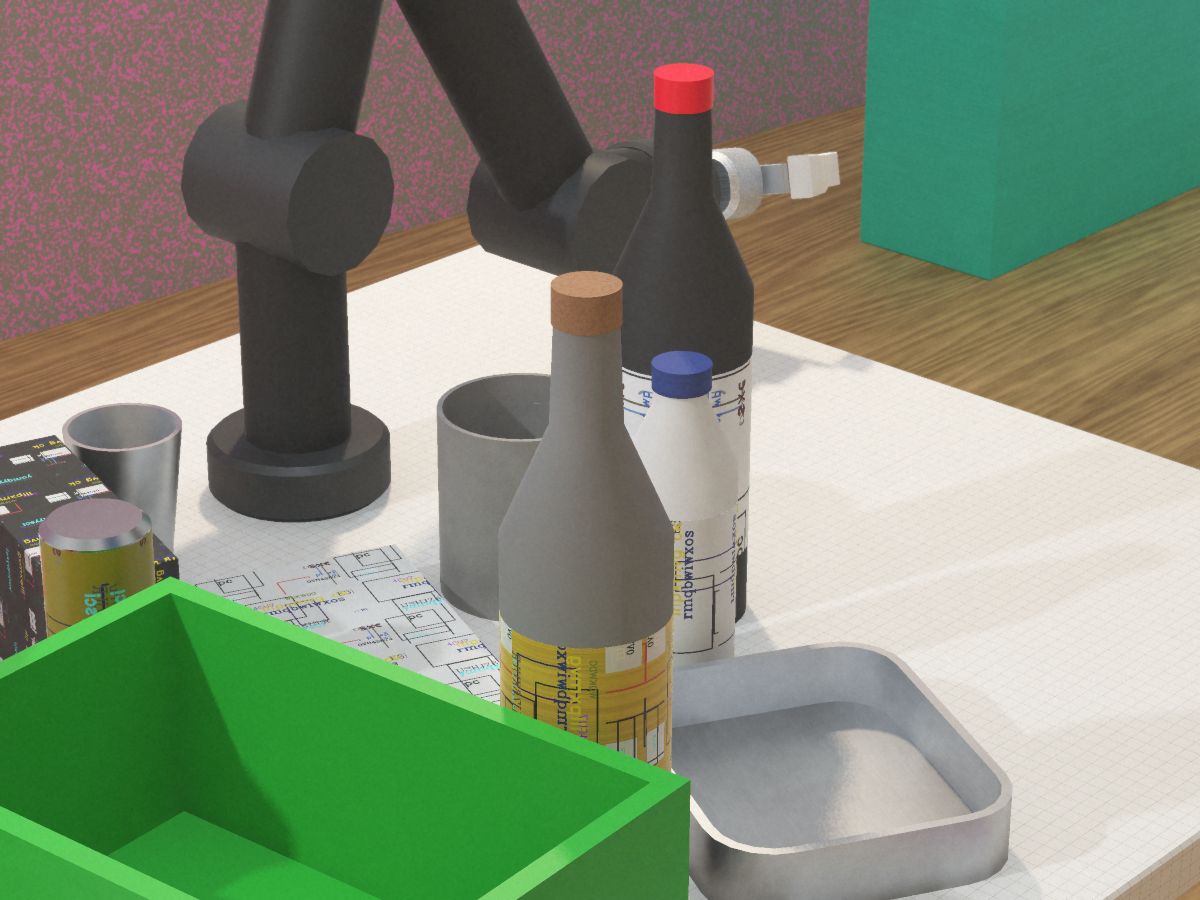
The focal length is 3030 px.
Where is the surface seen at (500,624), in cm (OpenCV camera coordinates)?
(-4.3, 7.6, 131.6)

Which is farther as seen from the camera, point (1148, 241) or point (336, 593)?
point (1148, 241)

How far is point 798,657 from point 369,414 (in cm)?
37.7

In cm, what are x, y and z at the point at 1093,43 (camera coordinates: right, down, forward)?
(73.6, -60.6, 452.1)

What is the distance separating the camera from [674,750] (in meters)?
1.500

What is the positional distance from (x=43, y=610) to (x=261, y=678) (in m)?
0.177

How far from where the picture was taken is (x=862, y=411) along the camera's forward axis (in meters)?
1.887

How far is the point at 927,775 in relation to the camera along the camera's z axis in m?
1.479

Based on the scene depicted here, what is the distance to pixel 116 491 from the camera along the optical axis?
1644 mm

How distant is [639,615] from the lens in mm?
1289

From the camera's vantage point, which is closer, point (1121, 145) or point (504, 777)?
point (504, 777)

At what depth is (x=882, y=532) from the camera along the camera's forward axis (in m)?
1.731

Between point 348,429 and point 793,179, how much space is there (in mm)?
364

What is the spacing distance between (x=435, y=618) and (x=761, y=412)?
0.366 meters

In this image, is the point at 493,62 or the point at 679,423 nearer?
the point at 679,423

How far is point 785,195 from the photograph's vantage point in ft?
15.882

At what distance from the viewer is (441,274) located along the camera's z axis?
209.9 cm

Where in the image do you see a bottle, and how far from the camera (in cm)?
(589, 550), 127.2 cm
